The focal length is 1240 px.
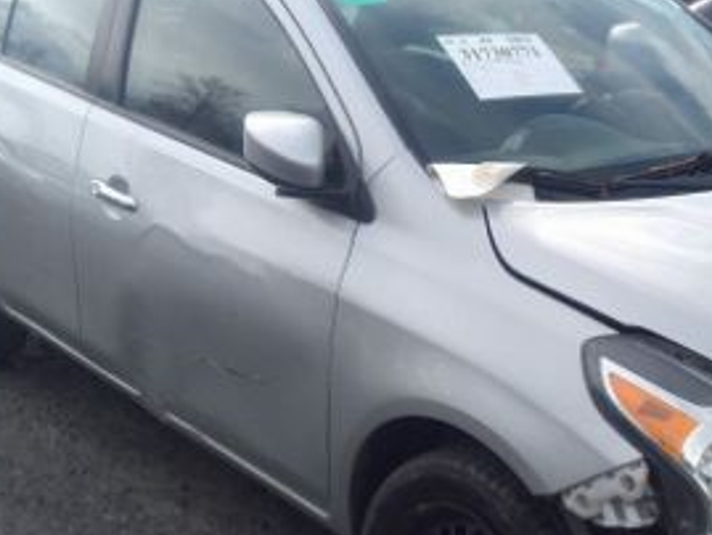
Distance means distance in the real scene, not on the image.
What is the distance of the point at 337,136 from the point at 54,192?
1.28m

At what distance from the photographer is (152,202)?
3.44 meters

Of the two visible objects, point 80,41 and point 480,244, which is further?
point 80,41

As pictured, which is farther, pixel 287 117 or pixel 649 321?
pixel 287 117

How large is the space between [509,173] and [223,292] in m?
0.84

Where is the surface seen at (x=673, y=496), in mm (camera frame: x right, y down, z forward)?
(569, 410, 2159)

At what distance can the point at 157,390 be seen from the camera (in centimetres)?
359

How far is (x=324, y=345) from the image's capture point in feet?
9.42

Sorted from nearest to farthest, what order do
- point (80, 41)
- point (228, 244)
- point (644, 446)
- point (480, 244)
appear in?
point (644, 446)
point (480, 244)
point (228, 244)
point (80, 41)

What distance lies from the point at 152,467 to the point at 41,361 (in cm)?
111

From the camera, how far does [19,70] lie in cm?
424

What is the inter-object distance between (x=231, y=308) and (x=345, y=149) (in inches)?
20.8

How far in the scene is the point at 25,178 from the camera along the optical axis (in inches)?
159

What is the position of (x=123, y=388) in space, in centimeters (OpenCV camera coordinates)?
(-70, 37, 382)

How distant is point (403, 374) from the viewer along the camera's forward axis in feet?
8.67

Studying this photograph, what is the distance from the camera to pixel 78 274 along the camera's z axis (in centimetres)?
383

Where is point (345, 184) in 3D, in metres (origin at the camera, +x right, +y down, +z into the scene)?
(-0.02, -0.19, 2.89)

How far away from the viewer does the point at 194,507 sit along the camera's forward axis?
387cm

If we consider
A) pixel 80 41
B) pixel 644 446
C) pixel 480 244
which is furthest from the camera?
pixel 80 41

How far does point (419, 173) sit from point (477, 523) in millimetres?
797

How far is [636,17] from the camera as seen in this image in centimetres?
366

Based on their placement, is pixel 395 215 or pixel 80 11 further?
pixel 80 11

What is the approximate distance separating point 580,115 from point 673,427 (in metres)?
1.17
